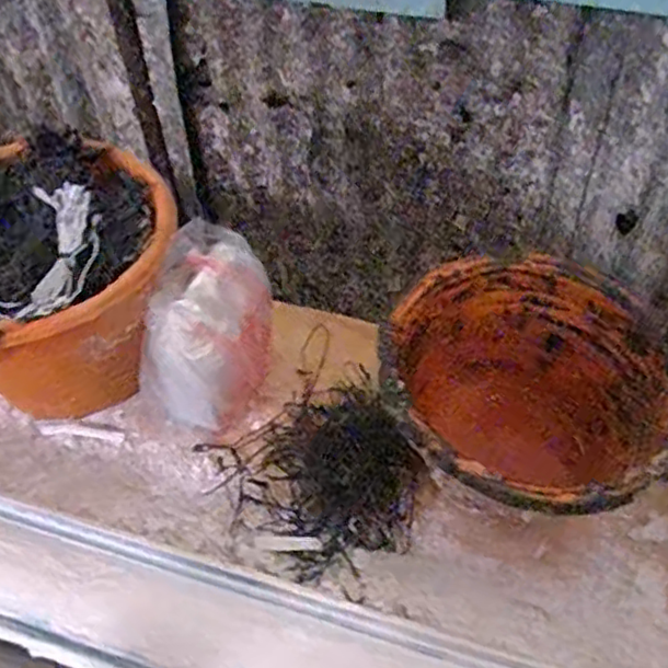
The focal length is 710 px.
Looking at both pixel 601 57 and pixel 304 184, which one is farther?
pixel 304 184

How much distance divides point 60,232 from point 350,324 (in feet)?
1.102

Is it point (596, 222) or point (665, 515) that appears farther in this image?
point (596, 222)

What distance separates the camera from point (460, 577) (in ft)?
2.076

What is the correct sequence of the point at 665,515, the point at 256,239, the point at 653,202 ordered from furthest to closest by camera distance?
the point at 256,239 > the point at 653,202 > the point at 665,515

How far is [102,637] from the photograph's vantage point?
0.584 meters

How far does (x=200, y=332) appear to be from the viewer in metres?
0.634

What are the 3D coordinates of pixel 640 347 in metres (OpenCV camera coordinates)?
(0.287, 0.013, 0.669)

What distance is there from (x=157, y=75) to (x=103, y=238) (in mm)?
707

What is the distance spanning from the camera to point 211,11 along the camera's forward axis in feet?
3.784

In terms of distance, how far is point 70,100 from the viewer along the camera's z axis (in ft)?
4.856

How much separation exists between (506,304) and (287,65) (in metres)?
0.676

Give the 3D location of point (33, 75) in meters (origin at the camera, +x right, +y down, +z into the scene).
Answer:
(-0.622, -0.536, 1.477)

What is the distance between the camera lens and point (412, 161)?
1229 mm

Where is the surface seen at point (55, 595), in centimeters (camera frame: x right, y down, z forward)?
(-23.6, 22.1, 60.3)

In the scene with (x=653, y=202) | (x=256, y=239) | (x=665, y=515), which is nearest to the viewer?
(x=665, y=515)

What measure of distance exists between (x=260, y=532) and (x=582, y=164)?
2.616ft

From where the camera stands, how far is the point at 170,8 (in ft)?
3.862

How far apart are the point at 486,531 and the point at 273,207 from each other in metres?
0.900

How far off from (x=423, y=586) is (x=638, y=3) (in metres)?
0.790

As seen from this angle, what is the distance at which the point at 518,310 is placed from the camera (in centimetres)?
69.1

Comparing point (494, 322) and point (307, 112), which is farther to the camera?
point (307, 112)

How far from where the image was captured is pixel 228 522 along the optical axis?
2.245 ft
